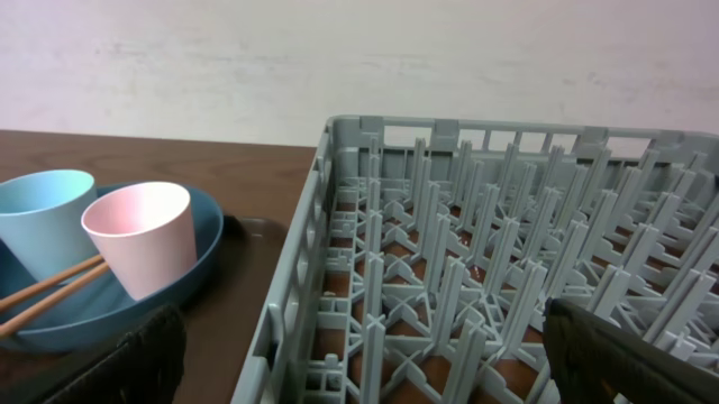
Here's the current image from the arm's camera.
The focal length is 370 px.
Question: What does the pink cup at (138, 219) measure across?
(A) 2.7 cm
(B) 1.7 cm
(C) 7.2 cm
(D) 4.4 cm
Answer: (C)

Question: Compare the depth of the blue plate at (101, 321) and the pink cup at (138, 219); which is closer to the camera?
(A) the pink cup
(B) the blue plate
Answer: (B)

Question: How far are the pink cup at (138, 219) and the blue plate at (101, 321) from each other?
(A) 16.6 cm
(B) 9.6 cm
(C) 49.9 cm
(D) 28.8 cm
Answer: (B)

